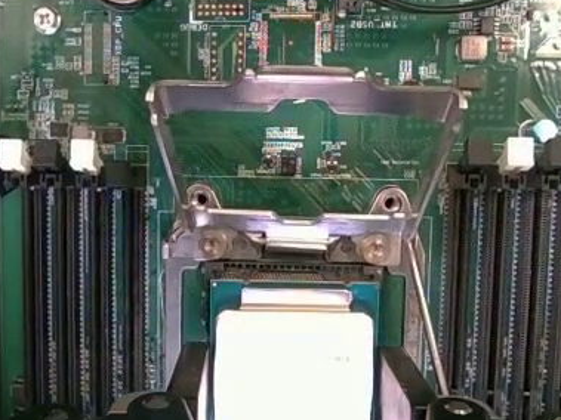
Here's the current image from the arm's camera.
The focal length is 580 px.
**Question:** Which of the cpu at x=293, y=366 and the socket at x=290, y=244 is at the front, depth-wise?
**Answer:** The cpu

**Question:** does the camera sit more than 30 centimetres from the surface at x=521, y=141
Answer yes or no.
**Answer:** No

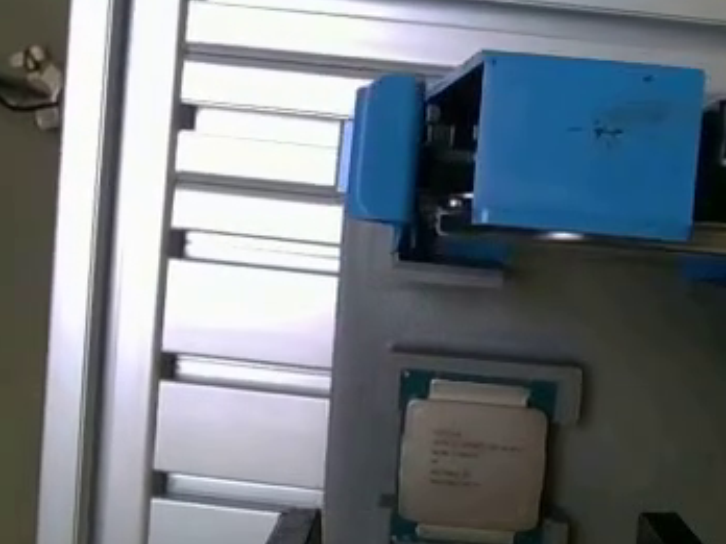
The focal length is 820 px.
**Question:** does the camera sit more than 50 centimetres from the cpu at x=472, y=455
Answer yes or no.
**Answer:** No

